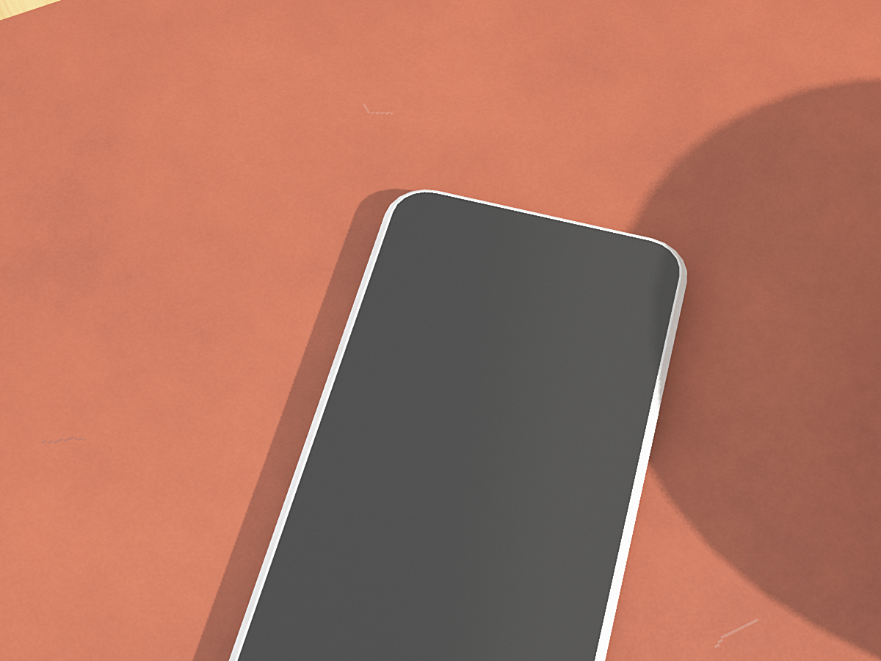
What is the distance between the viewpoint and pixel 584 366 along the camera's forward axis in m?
0.361

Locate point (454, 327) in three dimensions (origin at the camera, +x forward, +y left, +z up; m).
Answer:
(0.366, -0.003, 0.001)

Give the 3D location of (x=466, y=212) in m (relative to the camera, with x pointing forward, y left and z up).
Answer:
(0.383, -0.006, 0.028)

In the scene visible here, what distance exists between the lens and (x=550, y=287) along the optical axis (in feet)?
1.221

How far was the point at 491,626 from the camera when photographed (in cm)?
32.7

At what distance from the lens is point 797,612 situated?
0.339 meters

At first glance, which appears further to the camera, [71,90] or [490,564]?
[71,90]

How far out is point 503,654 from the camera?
324 mm

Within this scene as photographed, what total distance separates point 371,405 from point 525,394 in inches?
1.34

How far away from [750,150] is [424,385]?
0.365ft

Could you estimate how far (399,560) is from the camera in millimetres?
335

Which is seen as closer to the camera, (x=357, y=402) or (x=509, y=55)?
(x=357, y=402)

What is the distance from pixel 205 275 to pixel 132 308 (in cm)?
1.9

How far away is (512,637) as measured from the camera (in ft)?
1.070

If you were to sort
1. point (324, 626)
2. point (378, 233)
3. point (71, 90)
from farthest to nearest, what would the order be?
point (71, 90), point (378, 233), point (324, 626)

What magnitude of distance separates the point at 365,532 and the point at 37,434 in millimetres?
79

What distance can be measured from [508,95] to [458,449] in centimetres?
10.9

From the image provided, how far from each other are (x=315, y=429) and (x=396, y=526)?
0.097ft

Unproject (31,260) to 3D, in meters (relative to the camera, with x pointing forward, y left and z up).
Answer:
(0.383, 0.097, 0.017)

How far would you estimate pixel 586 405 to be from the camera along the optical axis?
1.167 feet

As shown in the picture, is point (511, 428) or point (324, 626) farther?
point (511, 428)

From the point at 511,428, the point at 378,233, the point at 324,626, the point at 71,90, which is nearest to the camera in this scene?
the point at 324,626

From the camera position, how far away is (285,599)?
0.329 meters
